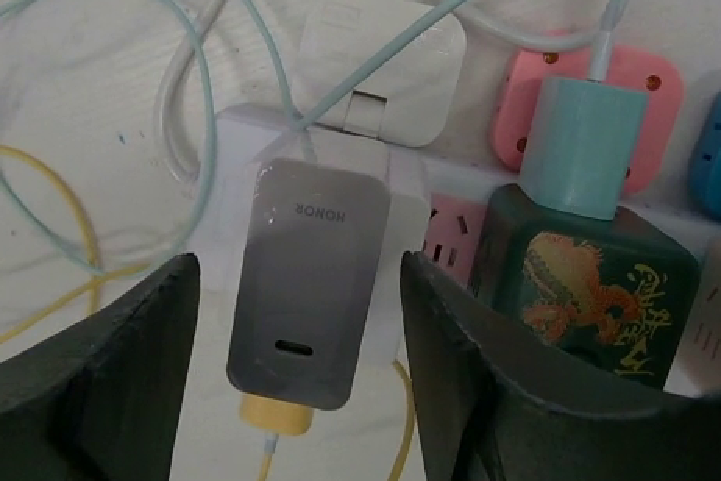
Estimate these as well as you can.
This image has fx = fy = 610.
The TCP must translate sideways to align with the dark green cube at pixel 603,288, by 90 mm right.
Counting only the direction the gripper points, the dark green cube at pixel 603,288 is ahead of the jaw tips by 12 mm.
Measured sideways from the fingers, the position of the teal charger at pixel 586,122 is 88 mm right.
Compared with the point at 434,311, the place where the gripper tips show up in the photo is higher.
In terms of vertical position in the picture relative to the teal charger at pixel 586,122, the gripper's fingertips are further down.
